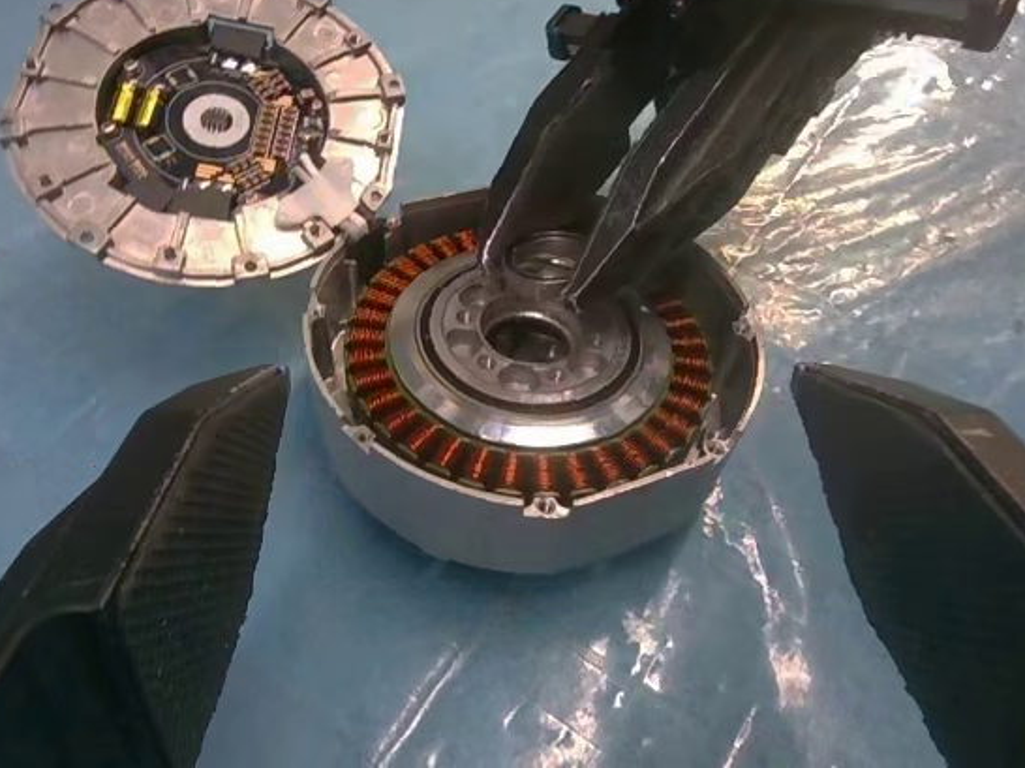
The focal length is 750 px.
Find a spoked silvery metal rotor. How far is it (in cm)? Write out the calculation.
Position in the image: (203, 115)
Opposite edges: (13, 95), (395, 154)
Size in the image = √((395 − 13)² + (154 − 95)²) = 387 px
Physical size ≈ 8.5 cm
Depth = focal length × physical size / size in the image = 750 × 8.5 / 387 = 16.5 cm
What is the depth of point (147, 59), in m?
0.178
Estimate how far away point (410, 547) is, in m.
0.157
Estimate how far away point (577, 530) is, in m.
0.127
